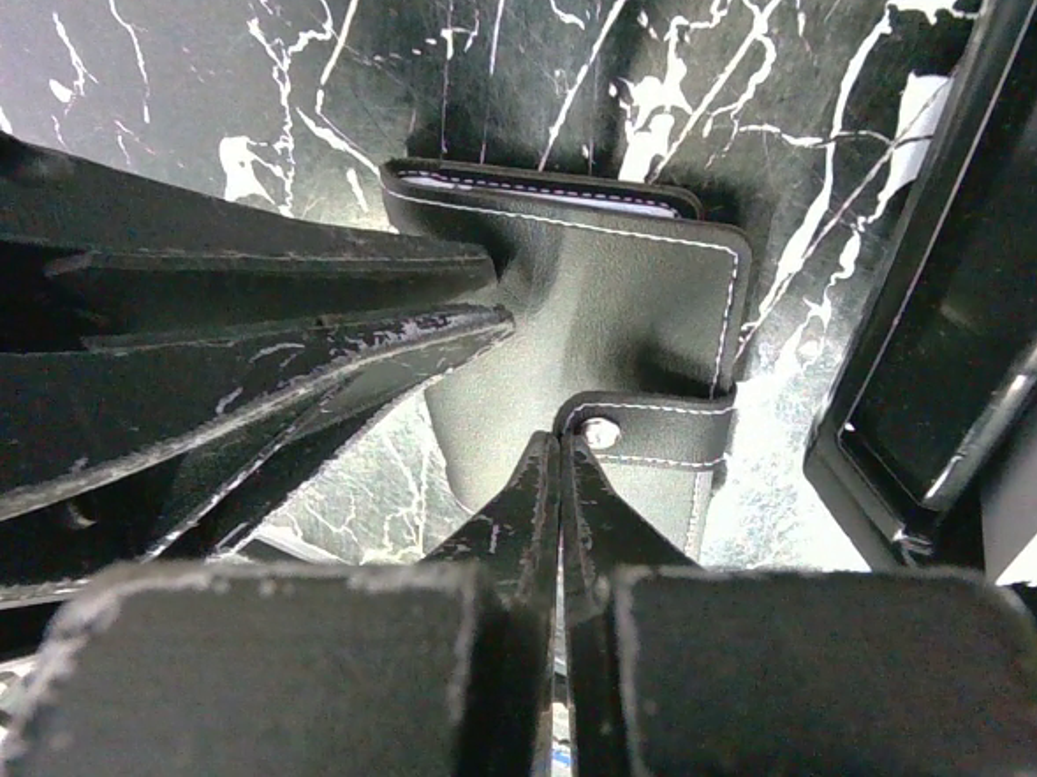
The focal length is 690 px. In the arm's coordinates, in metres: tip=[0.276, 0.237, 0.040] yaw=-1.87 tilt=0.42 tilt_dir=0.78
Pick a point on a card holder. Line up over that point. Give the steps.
Card holder: at (624, 291)
Where the gripper would land: (590, 400)
Offset right in the picture ≈ 0.007 m
Offset up in the picture ≈ 0.031 m
Picture right, in the arm's axes = (cos(yaw), sin(yaw)) = (cos(-1.87), sin(-1.87)) = (-0.295, -0.956)
Picture up, in the arm's axes = (-sin(yaw), cos(yaw)) = (0.956, -0.295)
Move = offset right × picture right + offset up × picture up = 0.007 × (-0.295, -0.956) + 0.031 × (0.956, -0.295) = (0.028, -0.016) m
Target = tip + move = (0.276, 0.237) + (0.028, -0.016) = (0.304, 0.221) m
Distance to move = √(0.028² + (-0.016)²) = 0.032 m
Lined up already (within 0.02 m)? 0.032 ≥ 0.02, so no
